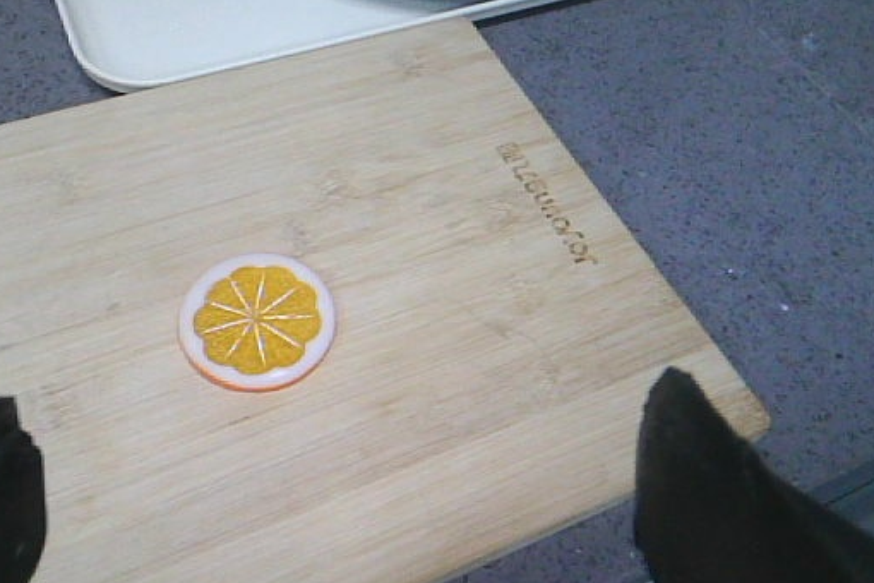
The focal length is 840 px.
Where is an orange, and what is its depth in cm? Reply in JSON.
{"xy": [256, 318], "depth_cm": 30.9}
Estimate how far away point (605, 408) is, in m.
0.301
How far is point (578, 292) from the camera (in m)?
0.328
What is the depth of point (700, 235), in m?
0.361
